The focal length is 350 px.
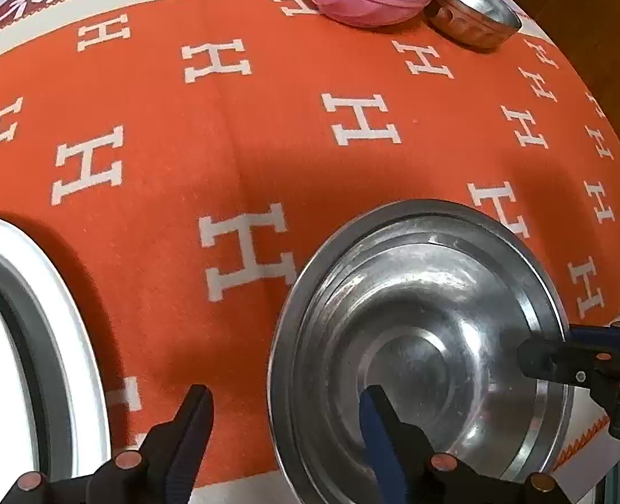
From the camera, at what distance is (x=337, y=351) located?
0.506 ft

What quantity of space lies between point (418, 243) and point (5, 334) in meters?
0.181

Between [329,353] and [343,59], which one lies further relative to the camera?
[343,59]

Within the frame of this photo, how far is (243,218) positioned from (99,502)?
5.77 inches

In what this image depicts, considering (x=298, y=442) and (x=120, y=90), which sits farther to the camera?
(x=120, y=90)

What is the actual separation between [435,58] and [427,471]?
1.038 feet

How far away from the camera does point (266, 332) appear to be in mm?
161

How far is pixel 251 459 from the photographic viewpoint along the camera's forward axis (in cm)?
13.9

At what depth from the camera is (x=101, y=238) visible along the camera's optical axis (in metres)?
0.160

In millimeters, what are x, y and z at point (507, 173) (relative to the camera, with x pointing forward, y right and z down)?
(236, 152, -65)

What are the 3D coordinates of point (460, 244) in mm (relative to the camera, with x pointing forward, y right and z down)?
(153, 70, -6)

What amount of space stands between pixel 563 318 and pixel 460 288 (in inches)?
2.28

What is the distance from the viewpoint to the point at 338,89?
0.226 meters

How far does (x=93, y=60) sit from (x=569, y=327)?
1.170 feet

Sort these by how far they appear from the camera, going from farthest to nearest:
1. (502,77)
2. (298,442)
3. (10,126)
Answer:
(502,77) → (10,126) → (298,442)

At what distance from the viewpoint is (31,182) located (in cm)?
16.1

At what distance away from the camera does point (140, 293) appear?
15.5 cm

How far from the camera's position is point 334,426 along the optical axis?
0.143 m

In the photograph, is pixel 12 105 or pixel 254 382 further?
pixel 12 105

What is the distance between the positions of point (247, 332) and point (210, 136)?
0.115m

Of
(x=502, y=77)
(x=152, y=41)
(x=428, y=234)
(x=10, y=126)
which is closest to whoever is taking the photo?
(x=428, y=234)

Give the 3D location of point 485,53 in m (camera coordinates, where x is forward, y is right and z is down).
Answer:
(0.301, 0.190, -0.221)

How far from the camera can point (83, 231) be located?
15.9 centimetres
